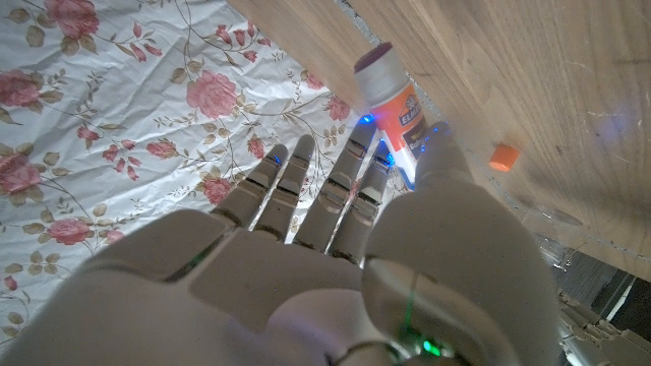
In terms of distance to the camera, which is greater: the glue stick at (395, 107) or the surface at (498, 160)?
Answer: surface at (498, 160)
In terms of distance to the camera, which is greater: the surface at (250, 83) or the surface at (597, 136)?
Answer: surface at (250, 83)
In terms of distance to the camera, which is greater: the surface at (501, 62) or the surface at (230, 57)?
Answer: surface at (230, 57)
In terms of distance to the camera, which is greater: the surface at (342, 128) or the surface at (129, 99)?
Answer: surface at (342, 128)
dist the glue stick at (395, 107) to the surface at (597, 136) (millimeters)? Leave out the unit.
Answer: 223
